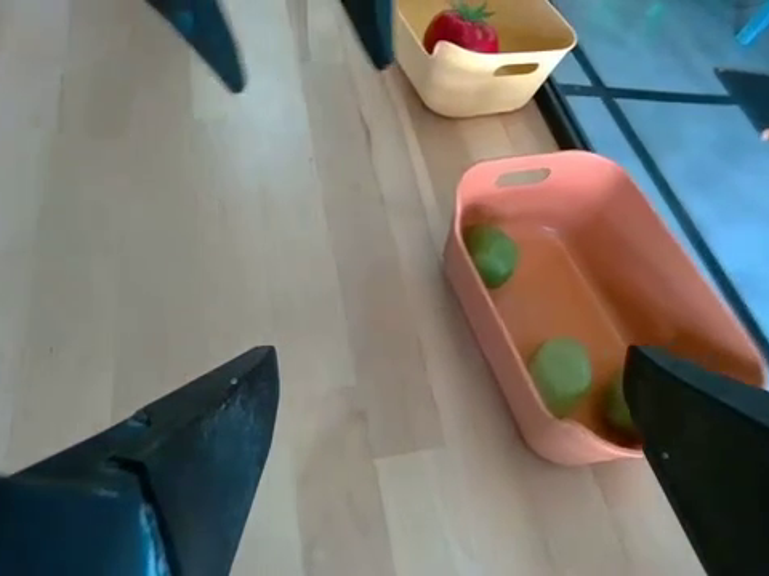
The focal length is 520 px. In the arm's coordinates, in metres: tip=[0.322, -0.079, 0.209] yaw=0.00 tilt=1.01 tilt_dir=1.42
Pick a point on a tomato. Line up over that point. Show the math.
Tomato: pixel (460, 26)
Going straight down, the gripper lands at: (322, 549)
Offset right in the picture ≈ 0.075 m
Offset up in the picture ≈ 0.411 m
Picture right, in the arm's axes = (cos(yaw), sin(yaw)) = (cos(0.00), sin(0.00)) = (1.000, 0.000)
Picture up, in the arm's axes = (-sin(yaw), cos(yaw)) = (0.000, 1.000)
Move = offset right × picture right + offset up × picture up = 0.075 × (1.000, 0.000) + 0.411 × (0.000, 1.000) = (0.075, 0.411) m
Goal = tip + move = (0.322, -0.079) + (0.075, 0.411) = (0.397, 0.332) m
Distance to move = √(0.075² + 0.411²) = 0.418 m
Already lined up (within 0.02 m)? 0.418 ≥ 0.02, so no
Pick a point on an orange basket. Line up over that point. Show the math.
Orange basket: pixel (607, 287)
Going straight down, the gripper lands at: (322, 549)
Offset right in the picture ≈ 0.200 m
Offset up in the picture ≈ 0.188 m
Picture right, in the arm's axes = (cos(yaw), sin(yaw)) = (cos(0.00), sin(0.00)) = (1.000, 0.000)
Picture up, in the arm's axes = (-sin(yaw), cos(yaw)) = (0.000, 1.000)
Move = offset right × picture right + offset up × picture up = 0.200 × (1.000, 0.000) + 0.188 × (0.000, 1.000) = (0.200, 0.188) m
Goal = tip + move = (0.322, -0.079) + (0.200, 0.188) = (0.522, 0.109) m
Distance to move = √(0.200² + 0.188²) = 0.274 m
Already lined up (within 0.02 m)? 0.274 ≥ 0.02, so no
